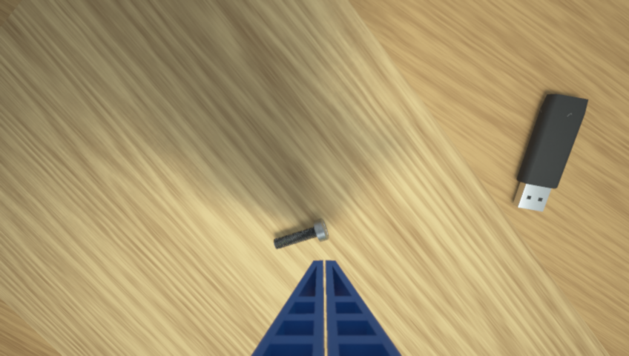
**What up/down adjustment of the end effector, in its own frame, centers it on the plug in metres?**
Up by 0.047 m

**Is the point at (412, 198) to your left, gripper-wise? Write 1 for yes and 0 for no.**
0

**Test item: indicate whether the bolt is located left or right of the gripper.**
Left

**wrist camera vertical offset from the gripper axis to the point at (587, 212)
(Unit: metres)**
Up by 0.015 m

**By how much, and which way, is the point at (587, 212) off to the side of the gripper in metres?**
Right by 0.129 m

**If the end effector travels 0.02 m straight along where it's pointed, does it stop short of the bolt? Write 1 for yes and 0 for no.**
1

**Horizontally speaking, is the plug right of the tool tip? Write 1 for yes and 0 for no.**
1

